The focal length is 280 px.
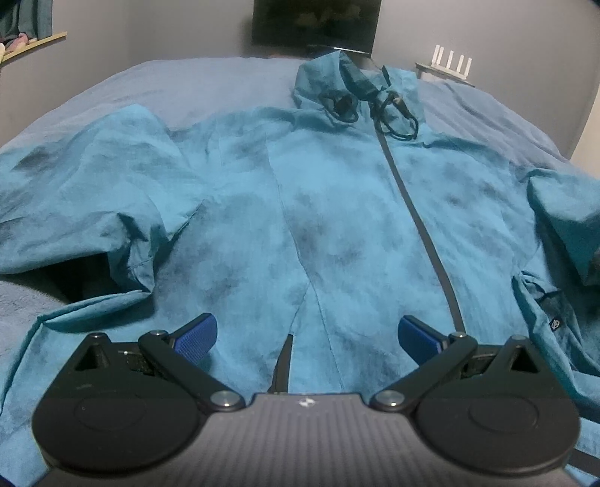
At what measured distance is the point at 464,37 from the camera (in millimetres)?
1252

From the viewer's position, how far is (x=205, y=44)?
1497mm

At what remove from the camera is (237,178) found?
0.311m

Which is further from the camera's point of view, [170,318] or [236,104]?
[236,104]

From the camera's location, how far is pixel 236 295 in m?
0.219

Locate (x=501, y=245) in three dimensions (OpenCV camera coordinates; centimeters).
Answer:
(26.1, -1.0, 30.6)

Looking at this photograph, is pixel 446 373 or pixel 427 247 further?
pixel 427 247

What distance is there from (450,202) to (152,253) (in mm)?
364

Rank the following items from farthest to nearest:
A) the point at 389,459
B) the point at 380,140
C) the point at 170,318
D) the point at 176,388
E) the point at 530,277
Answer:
the point at 380,140 > the point at 530,277 > the point at 170,318 > the point at 176,388 > the point at 389,459

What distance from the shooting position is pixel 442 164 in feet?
1.336

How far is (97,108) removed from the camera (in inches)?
18.14

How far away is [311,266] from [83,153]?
0.848 ft

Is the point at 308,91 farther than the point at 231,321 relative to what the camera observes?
Yes

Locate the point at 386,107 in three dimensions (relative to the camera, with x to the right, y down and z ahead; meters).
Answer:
(0.146, -0.260, 0.437)

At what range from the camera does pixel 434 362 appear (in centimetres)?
7.7

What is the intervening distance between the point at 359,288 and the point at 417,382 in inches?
6.94

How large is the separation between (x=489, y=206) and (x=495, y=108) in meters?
0.649

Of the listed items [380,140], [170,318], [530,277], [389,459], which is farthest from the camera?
[380,140]

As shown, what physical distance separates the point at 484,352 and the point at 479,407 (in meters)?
0.041

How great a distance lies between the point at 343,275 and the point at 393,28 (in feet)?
6.363

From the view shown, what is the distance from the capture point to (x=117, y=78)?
65.0 cm

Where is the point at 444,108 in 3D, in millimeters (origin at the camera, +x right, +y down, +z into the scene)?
(401, -417, 655)

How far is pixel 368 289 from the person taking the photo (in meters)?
0.244
